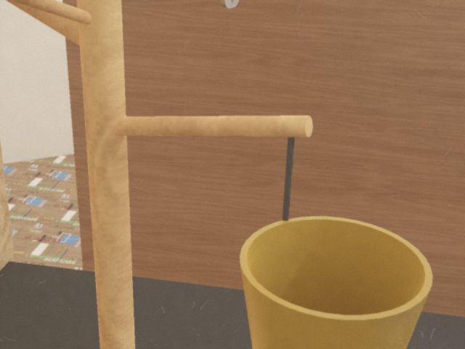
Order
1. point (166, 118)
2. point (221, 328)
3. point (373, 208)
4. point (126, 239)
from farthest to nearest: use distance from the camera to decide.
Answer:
point (373, 208)
point (221, 328)
point (126, 239)
point (166, 118)

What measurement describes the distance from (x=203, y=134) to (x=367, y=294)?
112mm

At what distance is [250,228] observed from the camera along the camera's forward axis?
2.749 feet

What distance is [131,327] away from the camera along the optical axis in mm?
396

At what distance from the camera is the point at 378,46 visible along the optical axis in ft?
2.356

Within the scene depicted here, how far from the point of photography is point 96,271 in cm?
37.6

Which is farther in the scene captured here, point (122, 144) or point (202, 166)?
point (202, 166)

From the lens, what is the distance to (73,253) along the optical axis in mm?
2448

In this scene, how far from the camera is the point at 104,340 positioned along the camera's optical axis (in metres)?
0.394

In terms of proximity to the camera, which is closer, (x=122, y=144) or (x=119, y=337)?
(x=122, y=144)

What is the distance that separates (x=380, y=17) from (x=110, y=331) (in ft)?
1.553

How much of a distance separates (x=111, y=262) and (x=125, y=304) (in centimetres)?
3.1

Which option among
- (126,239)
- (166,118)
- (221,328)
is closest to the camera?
(166,118)

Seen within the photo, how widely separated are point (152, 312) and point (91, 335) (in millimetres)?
58

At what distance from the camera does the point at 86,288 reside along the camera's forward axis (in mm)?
607

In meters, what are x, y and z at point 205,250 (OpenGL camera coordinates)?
(-0.036, -0.101, -0.863)

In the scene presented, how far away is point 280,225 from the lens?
12.32 inches

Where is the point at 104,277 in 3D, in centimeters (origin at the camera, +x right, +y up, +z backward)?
(-7.3, -5.9, -37.4)

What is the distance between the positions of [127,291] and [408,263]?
0.168m

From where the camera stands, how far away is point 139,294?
23.63 inches

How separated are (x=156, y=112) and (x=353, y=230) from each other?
1.675ft

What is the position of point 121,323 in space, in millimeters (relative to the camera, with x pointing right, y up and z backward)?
(-66, -89, -388)
